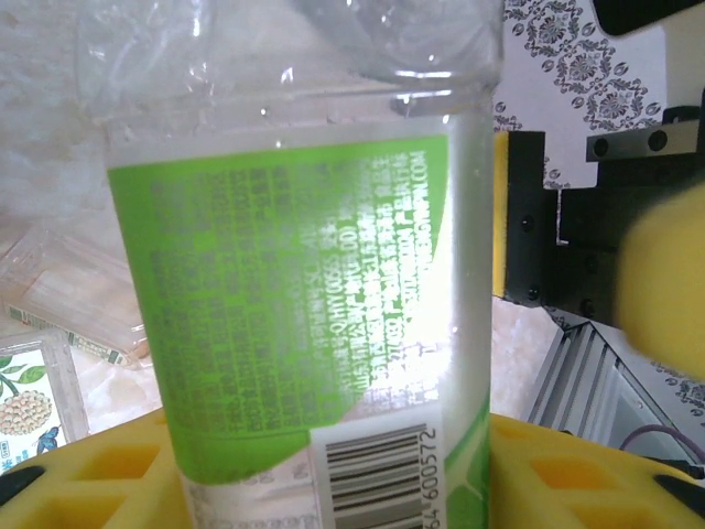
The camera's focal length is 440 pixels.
depth order the point at <54, 58> vs the point at <481, 62> - farther - the point at <54, 58>
range to the green label near <297, 309> - 0.050m
lens-to-point at <50, 353> distance - 0.240m
Euclidean distance the point at <506, 262> to the green label near <297, 309> - 0.123m
3D dist the point at <481, 62> to the point at <50, 353> - 0.271m
the point at <506, 262> z distance from camera - 0.155m
